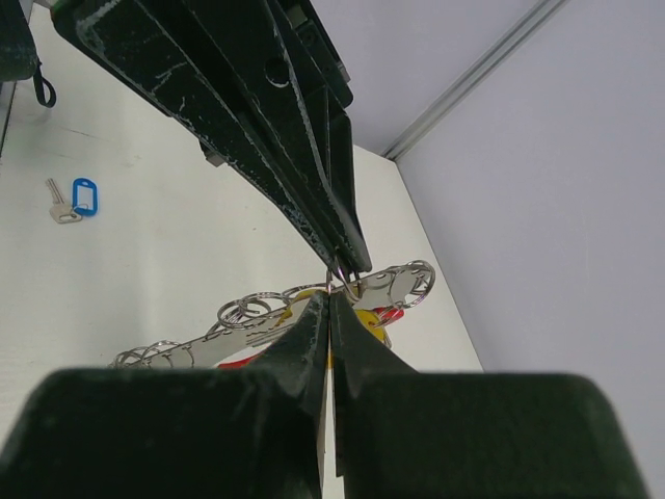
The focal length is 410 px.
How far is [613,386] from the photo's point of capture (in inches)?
23.35

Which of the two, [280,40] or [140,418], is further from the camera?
[280,40]

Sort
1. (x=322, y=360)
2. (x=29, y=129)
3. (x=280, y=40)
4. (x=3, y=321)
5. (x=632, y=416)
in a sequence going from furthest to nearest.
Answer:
1. (x=632, y=416)
2. (x=29, y=129)
3. (x=3, y=321)
4. (x=280, y=40)
5. (x=322, y=360)

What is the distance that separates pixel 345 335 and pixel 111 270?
0.362 m

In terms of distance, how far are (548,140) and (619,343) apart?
1.181 feet

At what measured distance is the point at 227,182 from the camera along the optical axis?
55.8cm

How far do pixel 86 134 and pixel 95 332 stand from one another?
23.8 centimetres

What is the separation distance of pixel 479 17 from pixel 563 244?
44.7 cm

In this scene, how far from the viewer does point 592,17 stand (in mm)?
692

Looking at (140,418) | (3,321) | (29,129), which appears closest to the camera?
(140,418)

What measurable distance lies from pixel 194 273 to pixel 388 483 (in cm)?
44.7

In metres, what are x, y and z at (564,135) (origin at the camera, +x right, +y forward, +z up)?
(0.402, 0.699, 0.203)

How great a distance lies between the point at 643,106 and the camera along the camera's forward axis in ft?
2.024

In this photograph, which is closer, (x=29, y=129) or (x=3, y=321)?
(x=3, y=321)

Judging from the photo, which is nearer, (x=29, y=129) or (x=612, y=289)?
(x=29, y=129)

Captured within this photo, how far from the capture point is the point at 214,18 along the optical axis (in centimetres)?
11.8

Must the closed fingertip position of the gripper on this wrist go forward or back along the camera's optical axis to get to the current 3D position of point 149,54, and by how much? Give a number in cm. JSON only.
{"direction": "back", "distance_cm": 2.7}

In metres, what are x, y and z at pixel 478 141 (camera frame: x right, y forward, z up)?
(0.297, 0.828, 0.227)

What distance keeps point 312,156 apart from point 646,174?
2.188 ft

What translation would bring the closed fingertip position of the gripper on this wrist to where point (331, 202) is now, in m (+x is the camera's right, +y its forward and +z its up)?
(0.001, 0.000, 0.036)

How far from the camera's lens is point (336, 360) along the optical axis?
86mm

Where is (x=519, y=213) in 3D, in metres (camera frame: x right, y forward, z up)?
(0.340, 0.741, 0.071)

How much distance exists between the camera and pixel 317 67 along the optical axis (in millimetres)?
169

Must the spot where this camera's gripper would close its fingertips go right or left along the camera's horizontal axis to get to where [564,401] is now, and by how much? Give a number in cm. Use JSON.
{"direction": "right", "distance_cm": 2.0}

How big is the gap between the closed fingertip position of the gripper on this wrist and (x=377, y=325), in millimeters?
36

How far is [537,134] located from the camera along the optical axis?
28.96 inches

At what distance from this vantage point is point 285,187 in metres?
0.148
